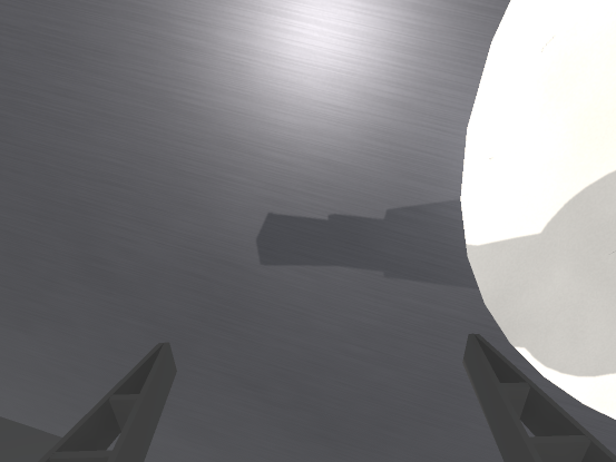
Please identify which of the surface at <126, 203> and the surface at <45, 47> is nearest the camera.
surface at <45, 47>
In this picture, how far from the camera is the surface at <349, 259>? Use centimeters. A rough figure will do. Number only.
15
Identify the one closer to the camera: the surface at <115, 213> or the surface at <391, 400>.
surface at <115, 213>
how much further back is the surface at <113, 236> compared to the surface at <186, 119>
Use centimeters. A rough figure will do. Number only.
4
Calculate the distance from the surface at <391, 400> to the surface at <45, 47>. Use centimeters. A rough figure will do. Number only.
21
